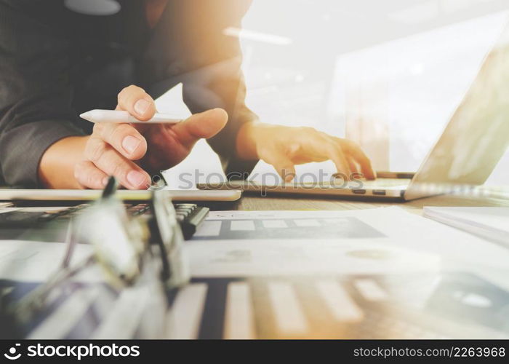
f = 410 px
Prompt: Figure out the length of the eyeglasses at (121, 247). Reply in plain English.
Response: The overall length of the eyeglasses at (121, 247) works out to 11.3 cm.

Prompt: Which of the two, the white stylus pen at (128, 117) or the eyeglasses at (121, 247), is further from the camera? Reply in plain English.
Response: Comparing the eyeglasses at (121, 247) and the white stylus pen at (128, 117), the more distant object is the white stylus pen.

